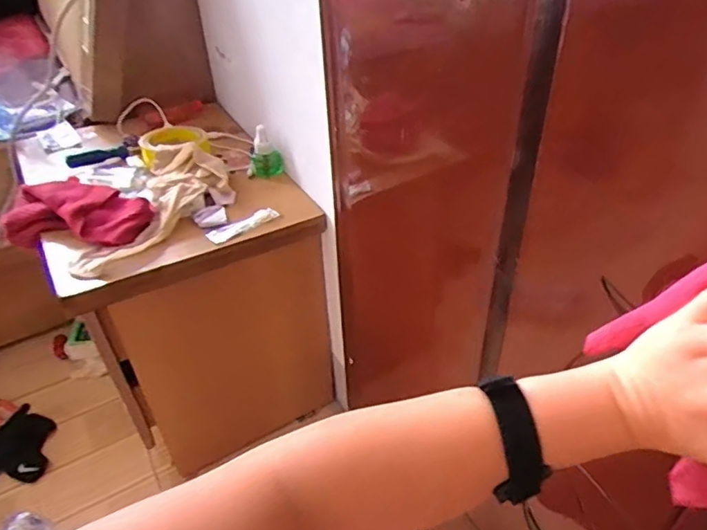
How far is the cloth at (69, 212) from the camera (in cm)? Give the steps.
Edges: (3, 216), (154, 212)
Actual span ≈ 20.6 cm
Apparent span = √((154 − 3)² + (216 − 212)²) = 151 px
Focal length ≈ 550 px
Depth = focal length × actual span ÷ apparent span = 550 × 20.6 ÷ 151 = 75.0 cm
